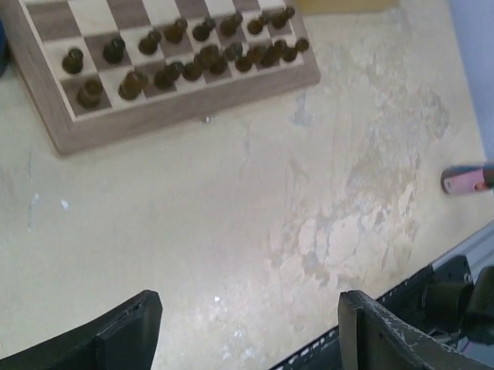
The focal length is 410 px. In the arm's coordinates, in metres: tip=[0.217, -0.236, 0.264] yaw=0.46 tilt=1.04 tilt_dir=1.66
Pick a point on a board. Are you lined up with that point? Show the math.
Board: at (51, 25)
Spot straight below the gripper: (116, 283)
Offset right in the image ~ -0.065 m
Offset up in the image ~ 0.201 m
Image right, in the arm's axes = (cos(yaw), sin(yaw)) = (cos(0.46), sin(0.46)) = (0.896, 0.444)
Image up, in the arm's axes = (-sin(yaw), cos(yaw)) = (-0.444, 0.896)
Move = offset right * image right + offset up * image up = -0.065 * (0.896, 0.444) + 0.201 * (-0.444, 0.896) = (-0.147, 0.151) m
New position = tip + move = (0.217, -0.236) + (-0.147, 0.151) = (0.070, -0.085) m
Distance to move = sqrt((-0.147)**2 + 0.151**2) = 0.211 m
Lined up (within 0.02 m)? 0.211 >= 0.02, so no
